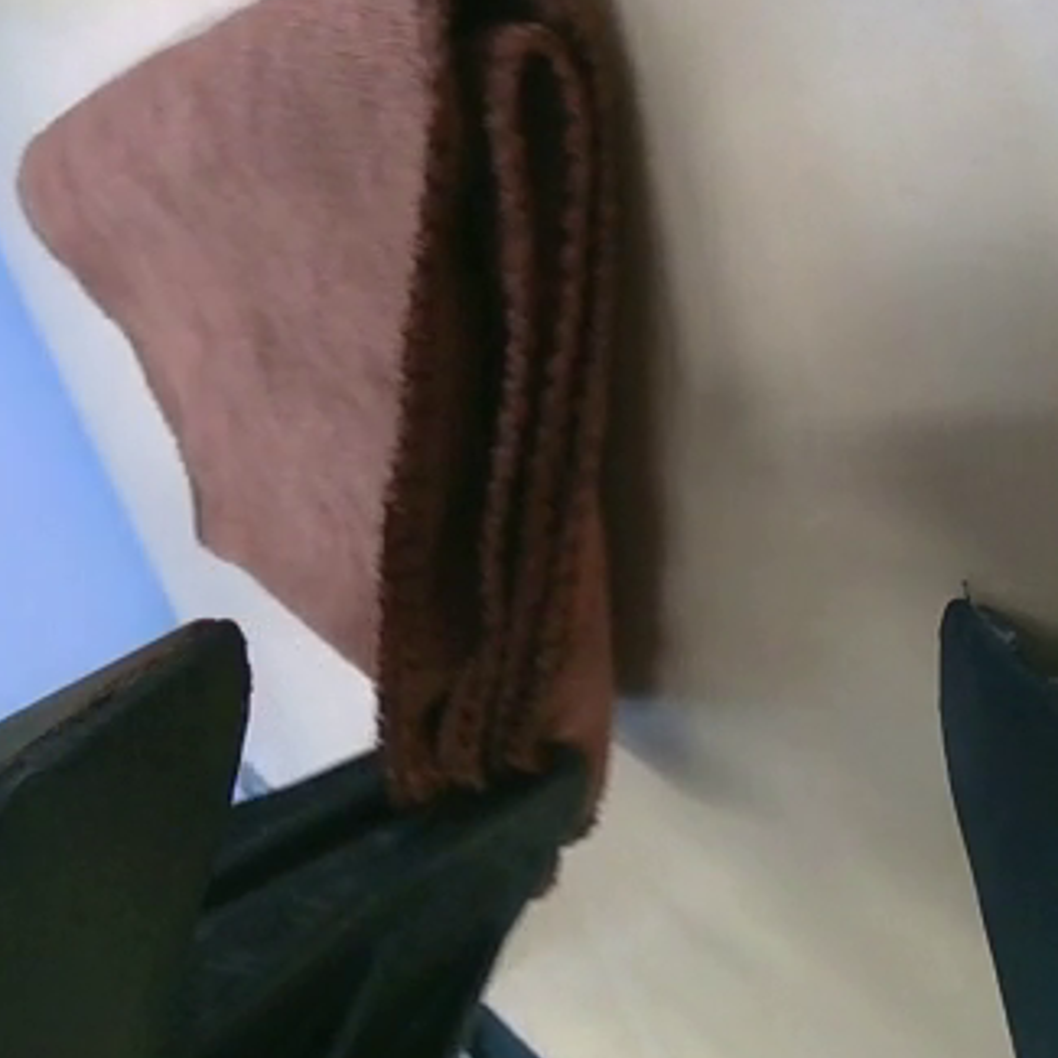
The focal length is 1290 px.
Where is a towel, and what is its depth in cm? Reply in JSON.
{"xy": [340, 301], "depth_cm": 23.5}
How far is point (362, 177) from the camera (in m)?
0.198
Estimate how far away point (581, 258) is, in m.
0.160
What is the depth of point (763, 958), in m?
0.235
